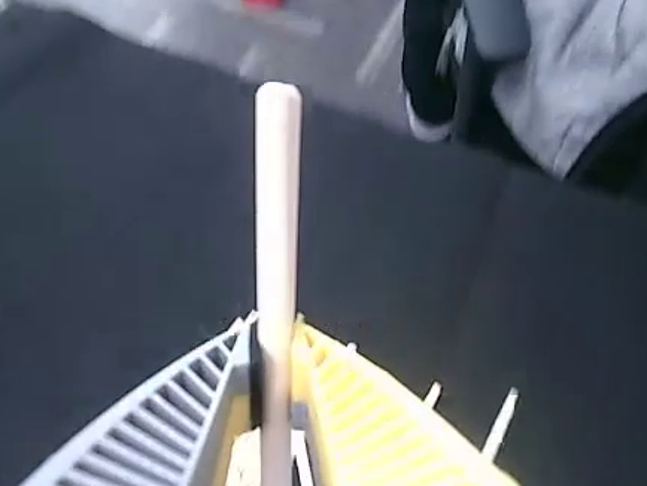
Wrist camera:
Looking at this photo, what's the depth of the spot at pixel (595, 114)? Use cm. approx. 59.8 centimetres
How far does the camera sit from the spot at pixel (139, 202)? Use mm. approx. 426 millimetres
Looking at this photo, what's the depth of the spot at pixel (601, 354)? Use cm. approx. 38.7 centimetres
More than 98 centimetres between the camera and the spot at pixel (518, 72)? no
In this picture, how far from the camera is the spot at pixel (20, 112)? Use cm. approx. 45.6 centimetres
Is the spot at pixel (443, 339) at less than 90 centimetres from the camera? yes
